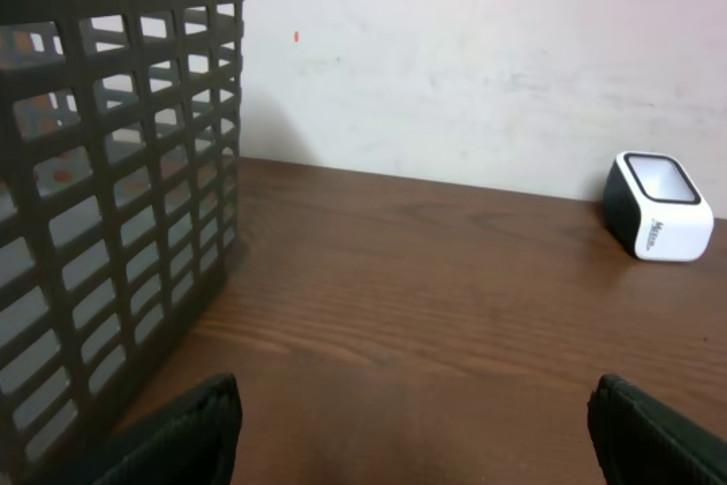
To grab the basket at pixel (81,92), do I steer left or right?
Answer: left
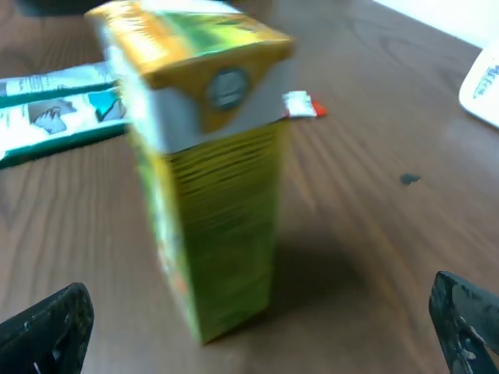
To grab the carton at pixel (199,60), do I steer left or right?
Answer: left
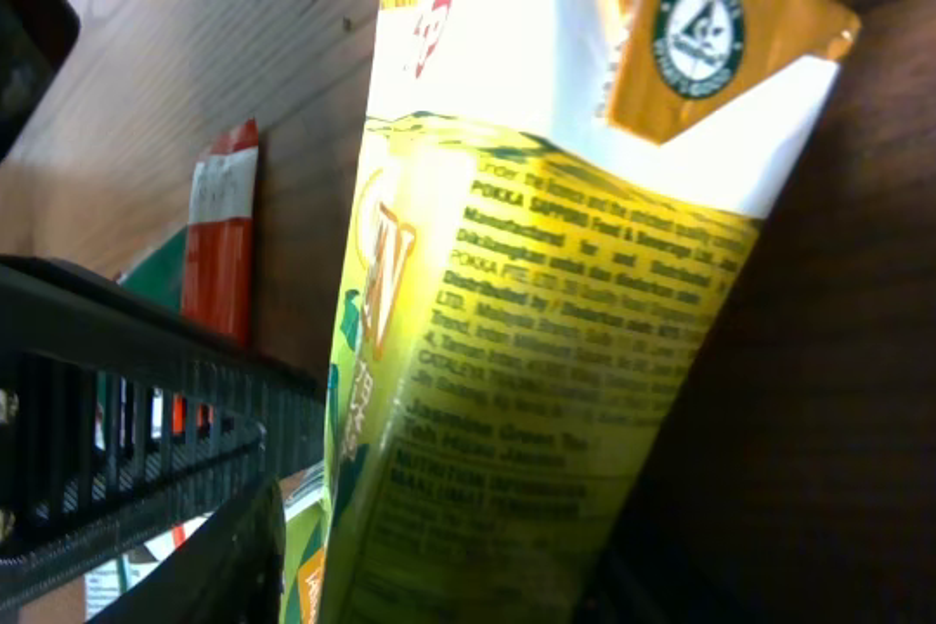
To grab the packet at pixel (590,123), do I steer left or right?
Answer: right
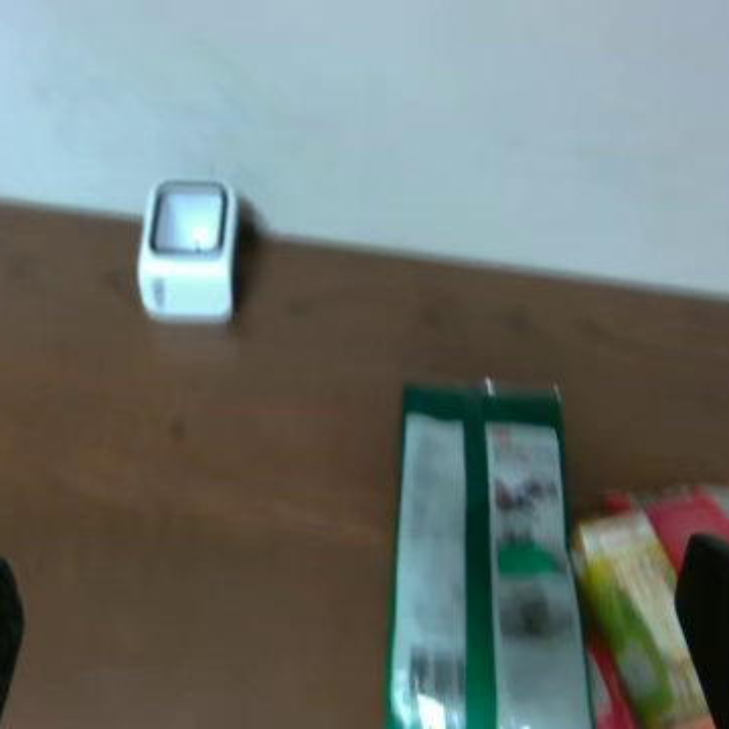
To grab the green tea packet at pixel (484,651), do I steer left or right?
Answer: right
